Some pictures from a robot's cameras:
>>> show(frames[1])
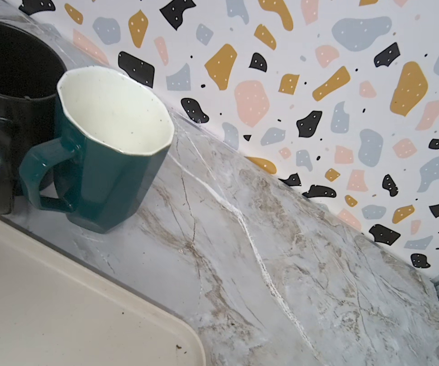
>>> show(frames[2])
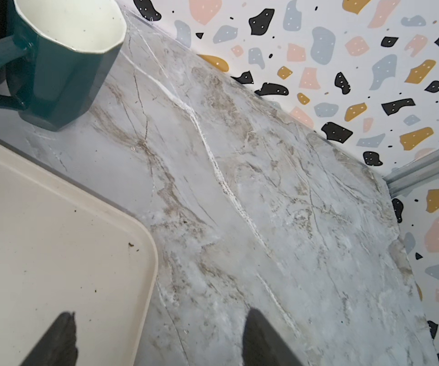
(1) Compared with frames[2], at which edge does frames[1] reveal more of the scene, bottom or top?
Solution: Top
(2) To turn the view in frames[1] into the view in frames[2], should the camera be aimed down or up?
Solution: Down
